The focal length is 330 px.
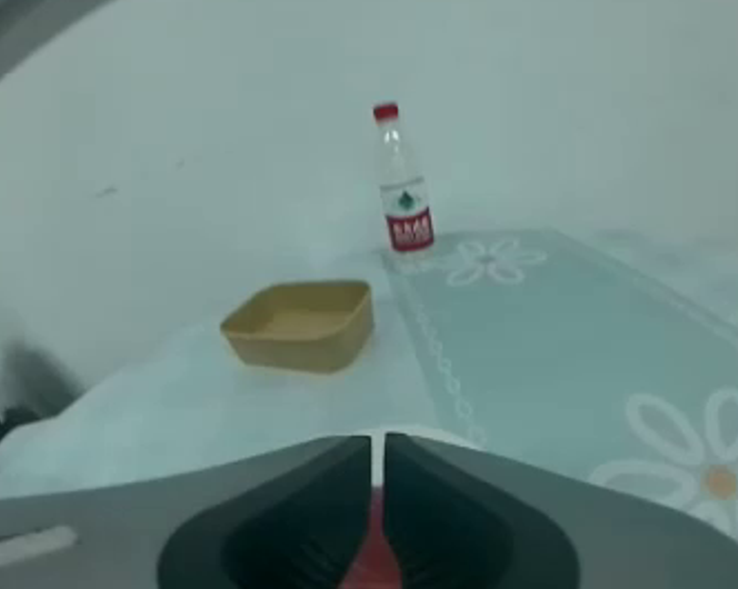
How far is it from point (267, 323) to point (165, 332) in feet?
1.458

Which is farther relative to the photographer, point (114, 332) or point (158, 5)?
point (114, 332)

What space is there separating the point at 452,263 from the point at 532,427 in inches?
11.90

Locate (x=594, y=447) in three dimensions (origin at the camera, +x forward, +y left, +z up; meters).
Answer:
(0.186, -0.148, -0.103)

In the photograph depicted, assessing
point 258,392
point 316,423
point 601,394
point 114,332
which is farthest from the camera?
point 114,332

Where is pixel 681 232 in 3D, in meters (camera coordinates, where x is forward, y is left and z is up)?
(0.608, -0.738, 0.142)

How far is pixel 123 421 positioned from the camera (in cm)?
32.4

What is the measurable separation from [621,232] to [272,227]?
23.63 inches

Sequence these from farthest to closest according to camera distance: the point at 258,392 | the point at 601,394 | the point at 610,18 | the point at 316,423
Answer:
the point at 610,18
the point at 258,392
the point at 316,423
the point at 601,394

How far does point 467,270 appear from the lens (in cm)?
45.3

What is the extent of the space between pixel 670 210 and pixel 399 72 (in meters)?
0.665

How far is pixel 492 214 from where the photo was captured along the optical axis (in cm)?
60.2

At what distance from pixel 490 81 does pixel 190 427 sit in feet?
2.180

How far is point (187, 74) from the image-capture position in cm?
49.5

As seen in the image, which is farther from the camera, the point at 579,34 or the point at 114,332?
the point at 114,332

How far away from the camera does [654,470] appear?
156mm

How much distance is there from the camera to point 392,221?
45.0 centimetres

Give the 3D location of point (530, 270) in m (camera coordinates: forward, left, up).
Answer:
(0.409, -0.210, 0.031)

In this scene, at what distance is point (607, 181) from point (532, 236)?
10.54 inches

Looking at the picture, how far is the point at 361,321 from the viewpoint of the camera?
1.103 feet

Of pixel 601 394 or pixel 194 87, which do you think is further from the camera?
pixel 194 87

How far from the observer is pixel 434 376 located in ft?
0.952

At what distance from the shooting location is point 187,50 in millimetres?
476
